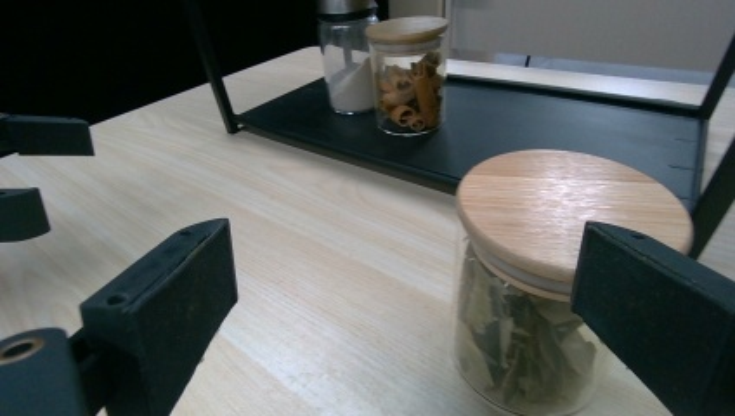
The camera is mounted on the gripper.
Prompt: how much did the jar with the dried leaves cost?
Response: i can't tell the price from a photo.

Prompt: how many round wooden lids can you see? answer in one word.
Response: two

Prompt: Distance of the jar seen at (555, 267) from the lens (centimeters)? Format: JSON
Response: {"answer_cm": 9.8}

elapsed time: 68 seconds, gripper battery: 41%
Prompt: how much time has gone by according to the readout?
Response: 68 seconds have gone by.

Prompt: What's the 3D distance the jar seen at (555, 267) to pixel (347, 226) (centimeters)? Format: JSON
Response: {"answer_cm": 16.7}

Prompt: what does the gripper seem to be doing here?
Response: it looks like it's lining up to grab the container of dried leaves.

